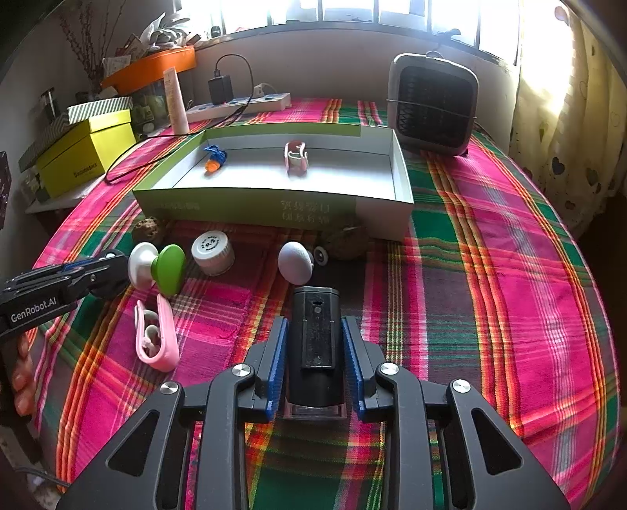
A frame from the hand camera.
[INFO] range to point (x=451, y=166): 10 inches
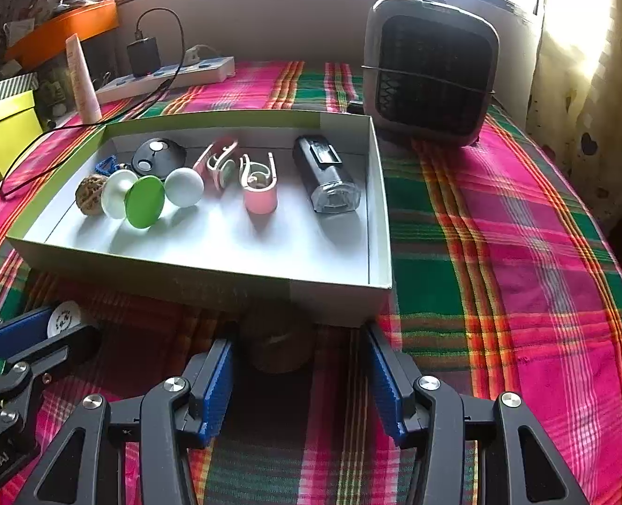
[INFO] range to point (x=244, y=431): 4 inches
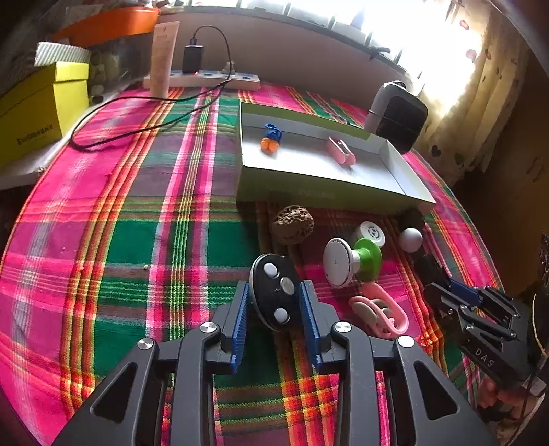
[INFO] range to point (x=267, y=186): 6 inches
